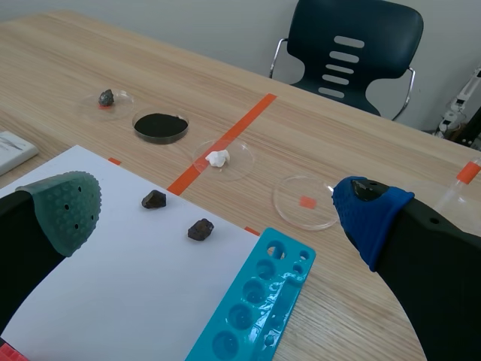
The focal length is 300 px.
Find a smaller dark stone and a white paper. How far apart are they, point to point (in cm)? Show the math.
Smaller dark stone: pixel (201, 229), depth: about 32.7 cm
White paper: pixel (137, 293), depth: about 28.7 cm
Difference in the image plane: about 8.0 cm
Depth difference = 32.7 - 28.7 = 4.0 cm
Distance = sqrt(difference in the image plane^2 + depth difference^2) = sqrt(8.0^2 + 4.0^2) = 8.9 cm
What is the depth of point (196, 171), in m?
0.416
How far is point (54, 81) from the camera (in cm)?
53.7
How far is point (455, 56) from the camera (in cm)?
144.9
